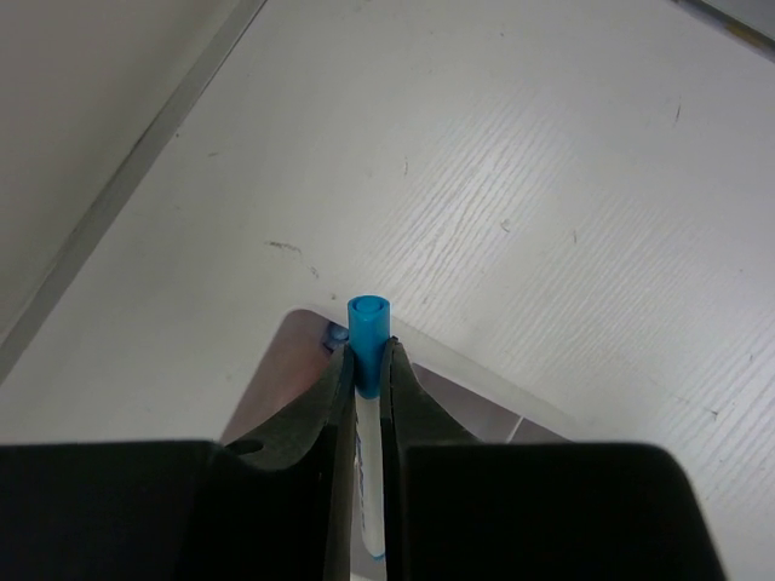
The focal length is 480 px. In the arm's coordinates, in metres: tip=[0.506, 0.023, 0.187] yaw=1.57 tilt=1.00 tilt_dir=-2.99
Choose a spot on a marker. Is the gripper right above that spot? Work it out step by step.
Marker: at (367, 311)
Going straight down, the gripper lands at: (440, 349)
Gap right in the picture ≈ 0.007 m (measured parallel to the ground, though from here the point appears left of the landing spot)
Gap up in the picture ≈ 0.011 m
Picture right, in the arm's axes = (cos(yaw), sin(yaw)) = (cos(1.57), sin(1.57)) = (0.001, 1.000)
Picture up, in the arm's axes = (-sin(yaw), cos(yaw)) = (-1.000, 0.001)
Move = gap right * picture right + gap up * picture up = 0.007 * (0.001, 1.000) + 0.011 * (-1.000, 0.001) = (-0.011, 0.007) m
Target = tip + move = (0.506, 0.023) + (-0.011, 0.007) = (0.495, 0.030) m
Distance to move = sqrt((-0.011)^2 + 0.007^2) = 0.013 m
Lined up (within 0.02 m)? 0.013 < 0.02, so yes
